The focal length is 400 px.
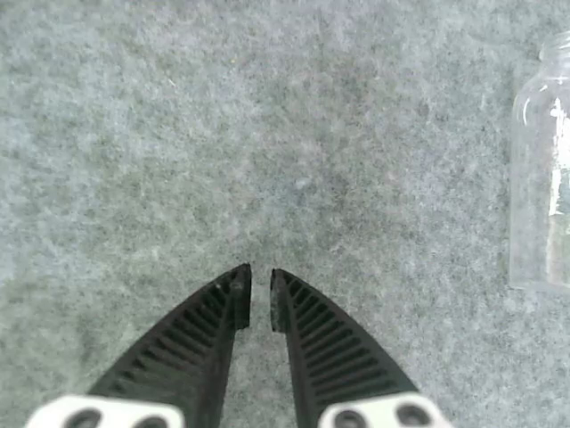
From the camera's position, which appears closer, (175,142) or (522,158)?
(175,142)

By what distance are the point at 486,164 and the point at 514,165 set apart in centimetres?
1.6

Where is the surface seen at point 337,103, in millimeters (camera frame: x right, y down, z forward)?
(18, -45, 163)

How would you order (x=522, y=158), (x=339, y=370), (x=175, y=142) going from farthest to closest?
(x=522, y=158) > (x=175, y=142) > (x=339, y=370)

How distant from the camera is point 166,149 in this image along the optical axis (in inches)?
5.48

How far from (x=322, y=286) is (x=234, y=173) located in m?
0.054

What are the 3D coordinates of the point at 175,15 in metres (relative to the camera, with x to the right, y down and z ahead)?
(-0.043, -0.072, 0.146)

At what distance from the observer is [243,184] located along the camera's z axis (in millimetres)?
146

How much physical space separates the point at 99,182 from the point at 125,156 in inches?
0.47

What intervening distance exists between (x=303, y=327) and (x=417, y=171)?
95 millimetres

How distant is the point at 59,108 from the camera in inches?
5.12

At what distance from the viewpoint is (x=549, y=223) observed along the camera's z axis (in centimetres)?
19.1

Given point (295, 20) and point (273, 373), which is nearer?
point (273, 373)

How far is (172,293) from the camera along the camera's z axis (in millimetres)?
134

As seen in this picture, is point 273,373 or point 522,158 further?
point 522,158

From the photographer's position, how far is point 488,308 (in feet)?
0.571

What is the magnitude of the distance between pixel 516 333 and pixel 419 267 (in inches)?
2.22

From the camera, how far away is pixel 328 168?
0.158 metres

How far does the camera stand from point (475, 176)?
0.180 meters

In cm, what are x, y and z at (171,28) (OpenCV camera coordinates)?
(-4.4, -6.7, 14.5)

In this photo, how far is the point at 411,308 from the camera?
0.532ft

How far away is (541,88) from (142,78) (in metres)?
0.186

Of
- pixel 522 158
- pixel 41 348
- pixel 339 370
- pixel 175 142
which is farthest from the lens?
pixel 522 158
